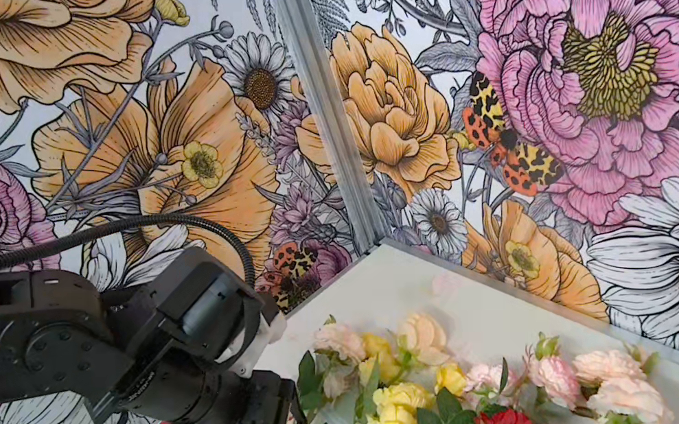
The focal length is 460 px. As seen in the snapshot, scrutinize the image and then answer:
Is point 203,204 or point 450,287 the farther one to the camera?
point 203,204

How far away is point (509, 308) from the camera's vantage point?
0.612m

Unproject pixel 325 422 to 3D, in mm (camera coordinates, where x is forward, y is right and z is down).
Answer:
(562, -17, 248)

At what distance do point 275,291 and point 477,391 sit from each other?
43.3cm

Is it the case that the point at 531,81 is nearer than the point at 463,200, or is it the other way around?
the point at 531,81

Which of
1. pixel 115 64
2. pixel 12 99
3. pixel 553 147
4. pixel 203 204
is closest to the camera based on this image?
pixel 553 147

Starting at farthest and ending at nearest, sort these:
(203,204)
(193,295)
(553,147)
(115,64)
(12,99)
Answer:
(203,204) → (115,64) → (12,99) → (553,147) → (193,295)

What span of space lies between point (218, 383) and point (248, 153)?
417mm

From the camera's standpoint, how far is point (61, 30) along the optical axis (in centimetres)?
62.4

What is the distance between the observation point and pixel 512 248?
637mm

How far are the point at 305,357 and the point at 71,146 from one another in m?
0.364

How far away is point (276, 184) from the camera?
79.4cm

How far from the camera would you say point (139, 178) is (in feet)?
2.255

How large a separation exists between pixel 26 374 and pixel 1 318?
3.8cm

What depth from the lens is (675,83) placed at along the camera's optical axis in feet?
1.248

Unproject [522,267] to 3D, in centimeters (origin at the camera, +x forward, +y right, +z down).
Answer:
(63.6, 26.8, 7.4)

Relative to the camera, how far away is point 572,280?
569 mm

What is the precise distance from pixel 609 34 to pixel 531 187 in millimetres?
191

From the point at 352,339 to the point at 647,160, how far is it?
388mm

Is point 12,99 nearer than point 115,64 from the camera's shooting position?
Yes

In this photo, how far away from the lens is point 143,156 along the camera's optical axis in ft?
2.251

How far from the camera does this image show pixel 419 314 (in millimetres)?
599

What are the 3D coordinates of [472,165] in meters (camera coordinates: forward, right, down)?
(0.627, 0.183, -0.058)
